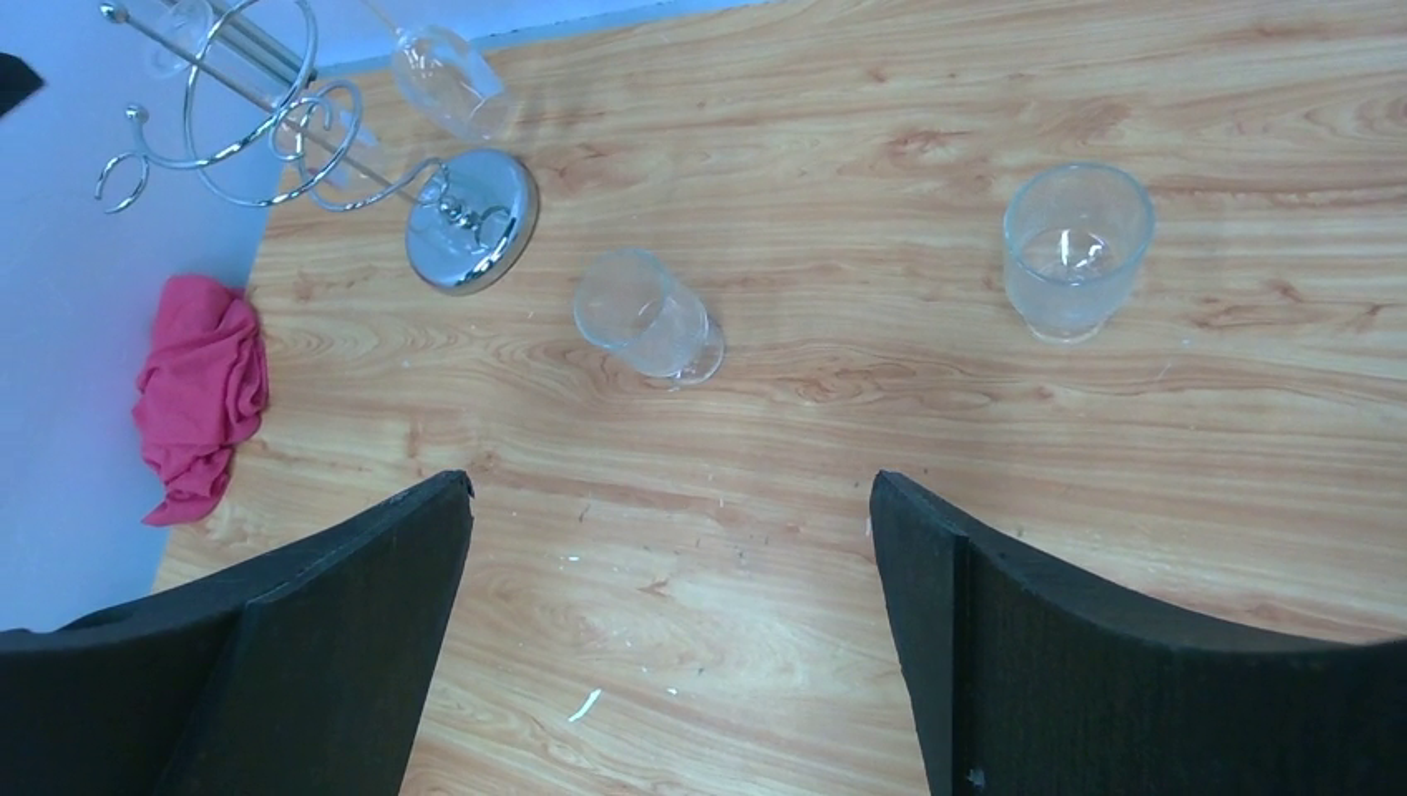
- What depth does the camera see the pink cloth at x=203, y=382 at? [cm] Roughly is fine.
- 74cm.
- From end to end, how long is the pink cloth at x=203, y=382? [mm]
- 262mm.
